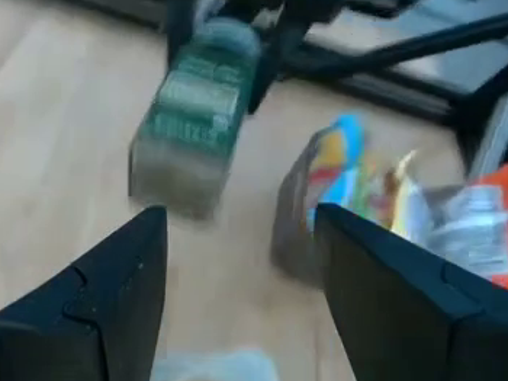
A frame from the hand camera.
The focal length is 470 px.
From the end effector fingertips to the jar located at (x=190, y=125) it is 9.7 centimeters.
